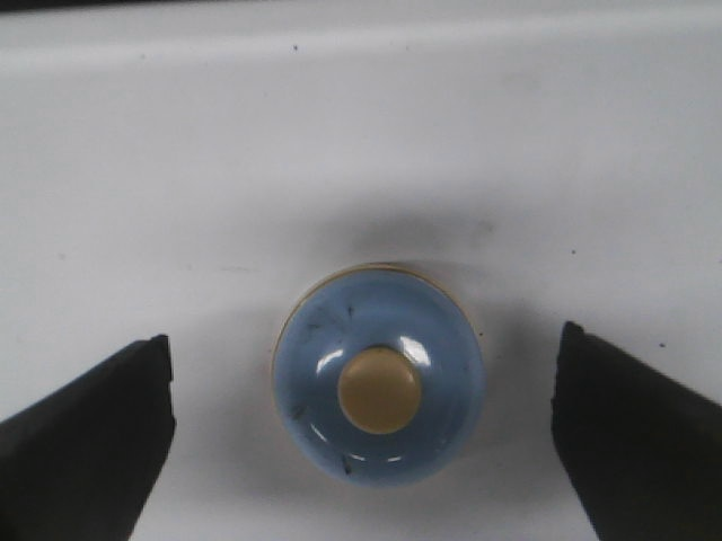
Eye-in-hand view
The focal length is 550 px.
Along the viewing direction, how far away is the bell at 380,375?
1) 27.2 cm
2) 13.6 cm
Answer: 2
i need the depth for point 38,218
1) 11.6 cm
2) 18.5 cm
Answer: 2
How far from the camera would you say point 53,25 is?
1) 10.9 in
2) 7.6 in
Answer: 2
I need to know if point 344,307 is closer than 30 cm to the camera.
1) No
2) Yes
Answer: 2
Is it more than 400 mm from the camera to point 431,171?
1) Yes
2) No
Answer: 2
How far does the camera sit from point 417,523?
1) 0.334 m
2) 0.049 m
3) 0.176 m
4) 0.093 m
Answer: 3
